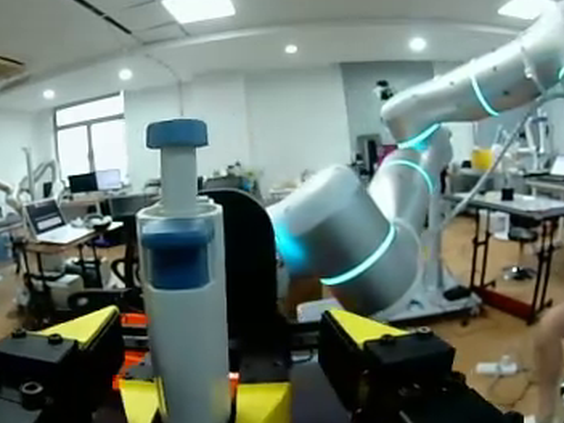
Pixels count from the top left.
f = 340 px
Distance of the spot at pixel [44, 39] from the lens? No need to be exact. 2.5m.
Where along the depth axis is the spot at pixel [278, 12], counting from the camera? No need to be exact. 3.1m.
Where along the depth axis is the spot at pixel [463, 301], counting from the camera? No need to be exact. 2.0m.
